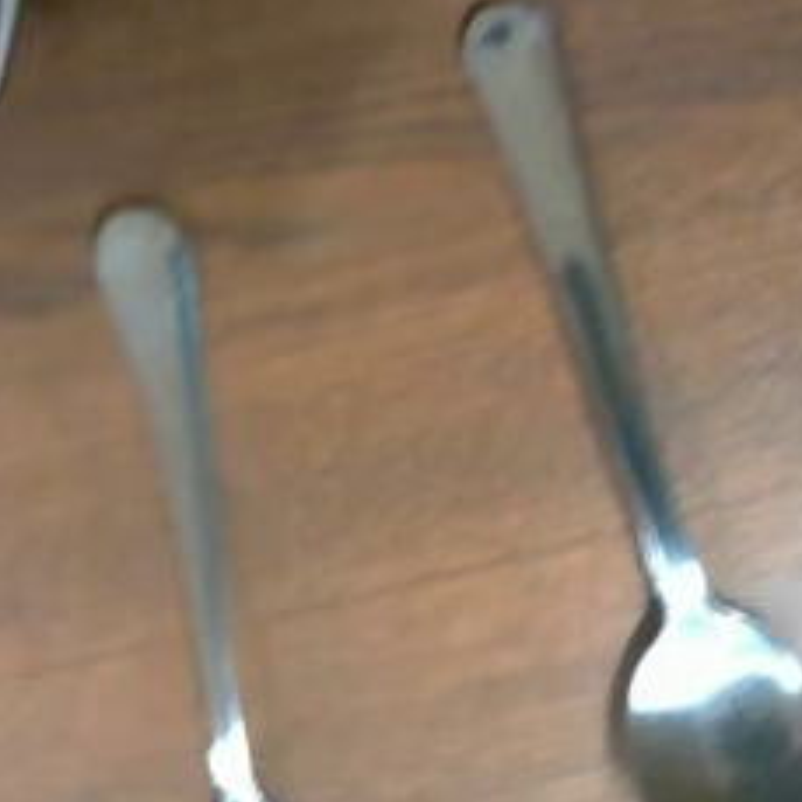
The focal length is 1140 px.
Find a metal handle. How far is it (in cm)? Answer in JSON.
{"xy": [509, 43], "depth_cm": 22.3}
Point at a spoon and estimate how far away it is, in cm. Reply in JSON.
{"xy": [726, 744], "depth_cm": 22.7}
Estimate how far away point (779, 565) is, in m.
0.23
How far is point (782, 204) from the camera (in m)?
0.22
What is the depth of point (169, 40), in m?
0.23
